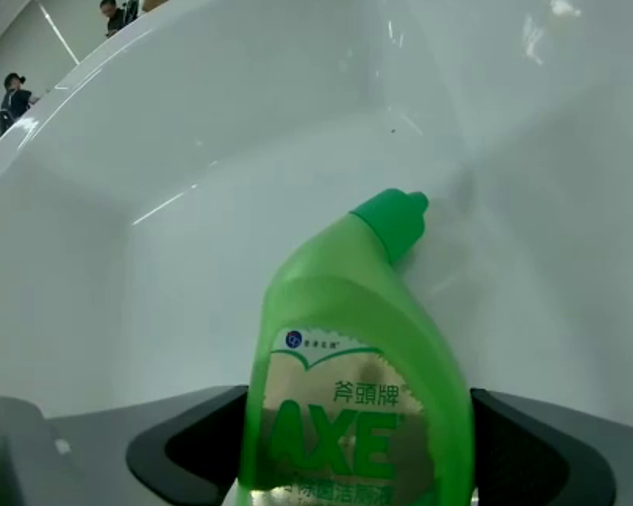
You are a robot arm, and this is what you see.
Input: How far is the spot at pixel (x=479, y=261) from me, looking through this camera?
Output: 10.0 cm from the camera.
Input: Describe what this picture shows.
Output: A gripper with black fingertips holds a green AXE cleaner bottle inside a glossy white basin or tub, with people in the background at the top left.
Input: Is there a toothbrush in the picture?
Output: No, there isn't one.
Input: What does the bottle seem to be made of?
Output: It seems to be made of plastic.
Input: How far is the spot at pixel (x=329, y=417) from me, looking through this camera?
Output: It's roughly 6.4 cm from the lens.
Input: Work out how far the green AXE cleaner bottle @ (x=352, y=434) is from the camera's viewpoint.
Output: Close to 6.0 cm.
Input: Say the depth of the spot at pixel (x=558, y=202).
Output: Depth: 6.4 cm.
